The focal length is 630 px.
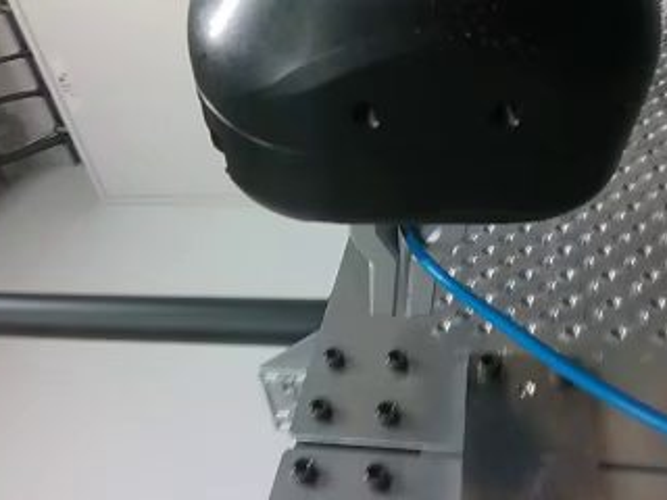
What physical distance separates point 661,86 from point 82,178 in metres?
1.772

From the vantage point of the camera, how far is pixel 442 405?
0.270 meters

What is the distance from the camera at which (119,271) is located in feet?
4.996

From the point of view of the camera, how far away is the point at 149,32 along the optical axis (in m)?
1.433

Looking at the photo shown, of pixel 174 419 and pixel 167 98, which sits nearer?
pixel 174 419

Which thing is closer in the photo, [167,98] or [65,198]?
[167,98]

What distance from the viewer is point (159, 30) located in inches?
56.07

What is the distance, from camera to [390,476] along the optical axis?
0.248m

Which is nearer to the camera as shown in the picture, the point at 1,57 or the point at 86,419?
the point at 86,419

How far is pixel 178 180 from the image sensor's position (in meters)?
1.691

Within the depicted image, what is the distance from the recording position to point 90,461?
1.119m

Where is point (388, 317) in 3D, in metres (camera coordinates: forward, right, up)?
(0.319, 0.028, -0.034)

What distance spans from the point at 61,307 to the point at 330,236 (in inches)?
43.57

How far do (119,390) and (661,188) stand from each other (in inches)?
43.28

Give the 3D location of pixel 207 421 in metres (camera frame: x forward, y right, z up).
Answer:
(1.137, -0.226, -0.309)

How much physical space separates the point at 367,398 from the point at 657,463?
0.117 m

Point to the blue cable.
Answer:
(572, 369)

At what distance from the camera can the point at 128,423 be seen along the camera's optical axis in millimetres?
1166
